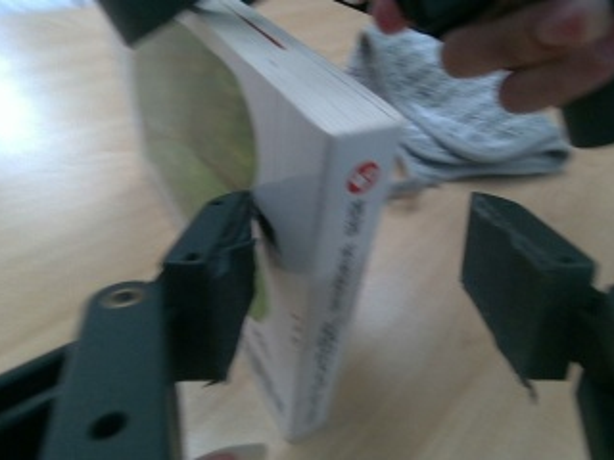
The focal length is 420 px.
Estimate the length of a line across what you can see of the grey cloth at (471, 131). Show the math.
Real size ≈ 17.5 cm
Edges: (348, 69), (548, 171)
Apparent size = √((548 − 348)² + (171 − 69)²) = 225 px
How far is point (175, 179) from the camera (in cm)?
19.1
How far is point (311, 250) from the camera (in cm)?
9.4
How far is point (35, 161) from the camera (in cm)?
24.2
